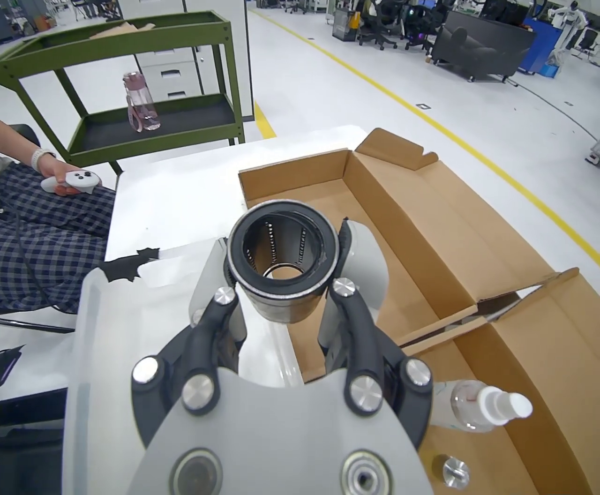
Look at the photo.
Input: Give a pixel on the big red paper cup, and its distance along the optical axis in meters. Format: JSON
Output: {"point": null, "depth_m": null}
Input: From the camera, how far is the spot at pixel column 48, row 115? [meters] Format: JSON
Output: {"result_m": 1.936}
Input: Give the pixel coordinates of the cylindrical bearing. Format: JSON
Output: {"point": [281, 300]}
